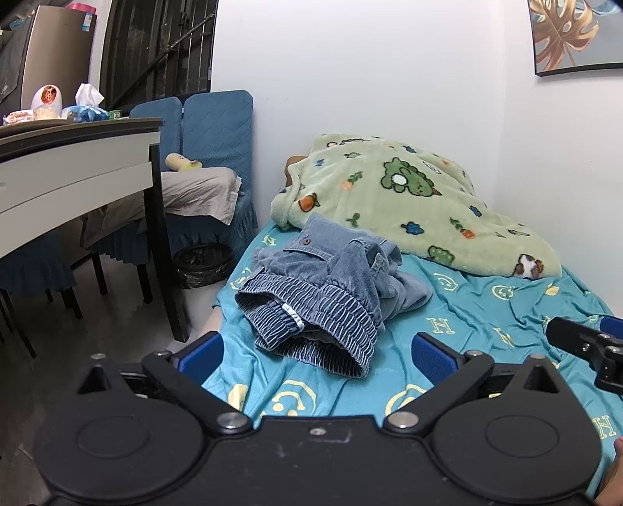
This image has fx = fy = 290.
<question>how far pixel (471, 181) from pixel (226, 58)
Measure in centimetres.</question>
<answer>Around 134.8 cm.</answer>
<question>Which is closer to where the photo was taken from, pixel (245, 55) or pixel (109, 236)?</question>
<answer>Pixel (109, 236).</answer>
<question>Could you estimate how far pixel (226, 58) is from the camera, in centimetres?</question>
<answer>Around 107.1 cm.</answer>
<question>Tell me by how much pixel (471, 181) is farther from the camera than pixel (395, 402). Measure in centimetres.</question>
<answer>Around 95.7 cm.</answer>
